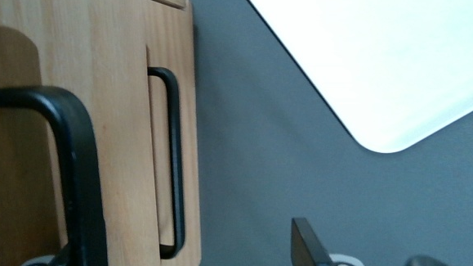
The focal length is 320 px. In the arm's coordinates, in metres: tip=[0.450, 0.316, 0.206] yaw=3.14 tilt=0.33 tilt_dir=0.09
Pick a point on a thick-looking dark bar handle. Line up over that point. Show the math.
Thick-looking dark bar handle: pixel (82, 181)
Going straight down, the gripper lands at: (271, 130)
Error right in the image ≈ -0.028 m
Error up in the image ≈ 0.034 m, after correcting for the viewing angle (in raw pixels, the point is below the landing spot)
Image right, in the arm's axes = (cos(yaw), sin(yaw)) = (cos(3.14), sin(3.14)) = (-1.000, 0.002)
Image up, in the arm's axes = (-sin(yaw), cos(yaw)) = (-0.002, -1.000)
Move = error right × image right + error up × image up = -0.028 × (-1.000, 0.002) + 0.034 × (-0.002, -1.000) = (0.028, -0.034) m
Goal = tip + move = (0.450, 0.316) + (0.028, -0.034) = (0.478, 0.282) m
Length of the move = √(0.028² + (-0.034)²) = 0.044 m
Lined up before the move (within 0.02 m)? 0.044 ≥ 0.02, so no
